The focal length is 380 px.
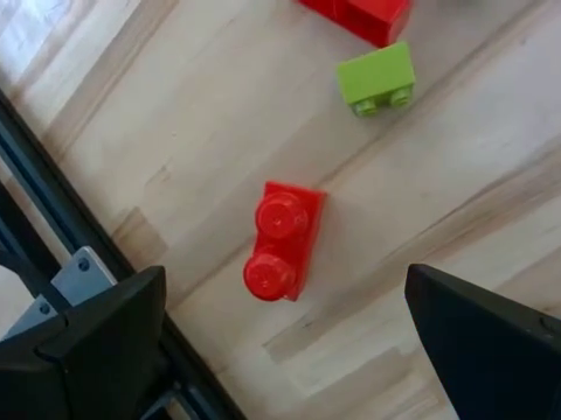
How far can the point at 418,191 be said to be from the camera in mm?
207

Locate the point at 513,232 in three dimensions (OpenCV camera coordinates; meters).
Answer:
(0.117, 0.012, 0.197)

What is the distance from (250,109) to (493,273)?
0.160 metres

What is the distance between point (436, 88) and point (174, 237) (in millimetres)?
179

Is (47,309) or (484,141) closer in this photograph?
(484,141)

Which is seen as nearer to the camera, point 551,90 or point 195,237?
point 551,90

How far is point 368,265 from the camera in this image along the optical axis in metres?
0.219

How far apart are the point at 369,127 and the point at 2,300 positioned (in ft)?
1.084

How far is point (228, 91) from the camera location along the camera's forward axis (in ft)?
0.750

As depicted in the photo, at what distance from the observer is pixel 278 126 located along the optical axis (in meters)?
0.223

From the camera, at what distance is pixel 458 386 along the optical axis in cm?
8.7

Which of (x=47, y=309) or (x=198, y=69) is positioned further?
(x=47, y=309)

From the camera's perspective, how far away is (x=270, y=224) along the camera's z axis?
0.627 ft

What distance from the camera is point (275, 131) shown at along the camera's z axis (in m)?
0.224

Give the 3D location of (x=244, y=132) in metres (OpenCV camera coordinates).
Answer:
(-0.022, -0.047, 0.229)

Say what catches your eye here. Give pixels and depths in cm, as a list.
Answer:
- green block (378, 79): 17.5 cm
- red block (284, 238): 19.5 cm

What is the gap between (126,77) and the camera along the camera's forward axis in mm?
246

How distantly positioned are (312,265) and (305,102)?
0.313 feet
